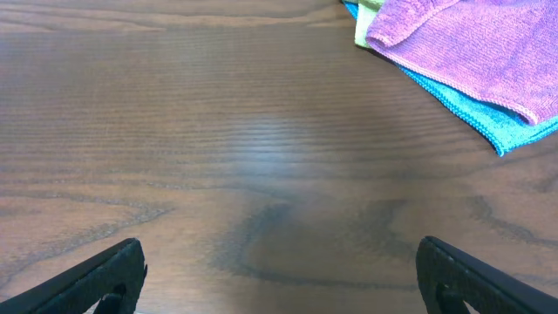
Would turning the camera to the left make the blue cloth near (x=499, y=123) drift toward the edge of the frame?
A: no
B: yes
B
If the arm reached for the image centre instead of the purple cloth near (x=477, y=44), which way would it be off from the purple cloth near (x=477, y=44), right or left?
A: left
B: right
A
